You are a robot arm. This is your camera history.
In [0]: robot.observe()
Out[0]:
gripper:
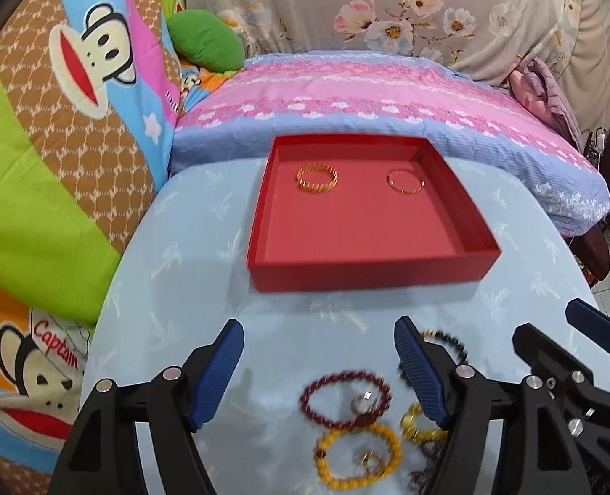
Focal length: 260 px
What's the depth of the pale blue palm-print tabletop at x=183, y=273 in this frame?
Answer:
about 26.6 cm
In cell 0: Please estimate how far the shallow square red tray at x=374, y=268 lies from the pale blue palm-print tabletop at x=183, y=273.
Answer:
about 20.3 cm
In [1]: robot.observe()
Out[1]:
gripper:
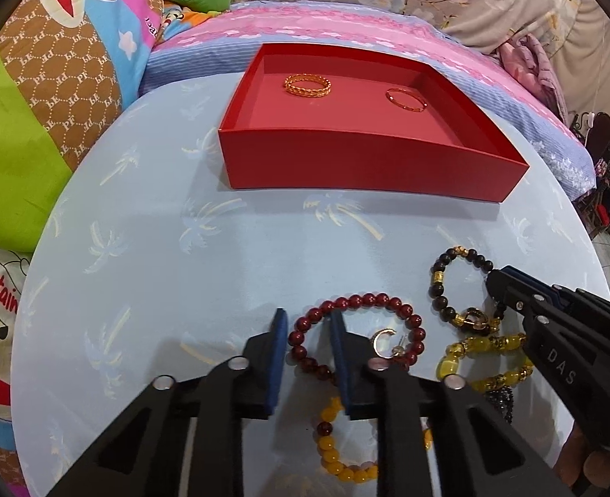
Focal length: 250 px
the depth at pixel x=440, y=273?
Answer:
about 13.8 cm
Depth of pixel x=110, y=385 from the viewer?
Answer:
about 9.5 cm
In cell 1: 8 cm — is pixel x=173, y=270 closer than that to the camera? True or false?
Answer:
false
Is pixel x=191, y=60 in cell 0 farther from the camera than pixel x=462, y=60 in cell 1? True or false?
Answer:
true
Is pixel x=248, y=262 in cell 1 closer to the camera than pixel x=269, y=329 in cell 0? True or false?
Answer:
true
